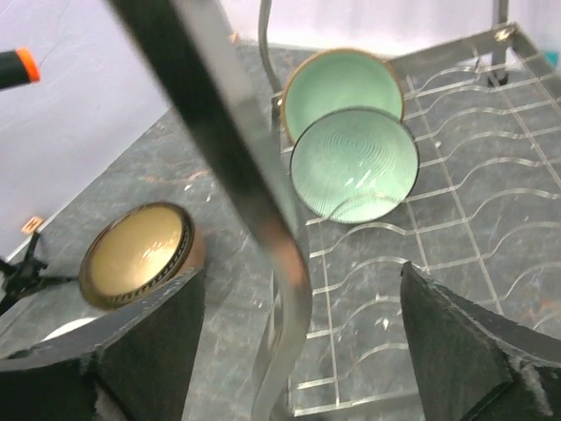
Prompt: Left or right of the claw is the brown bowl near (x=147, y=247)?
Response: left

Prompt: In gripper-forward terms, how far away is the brown bowl near (x=147, y=247) from the tips?
Response: 16.4 centimeters

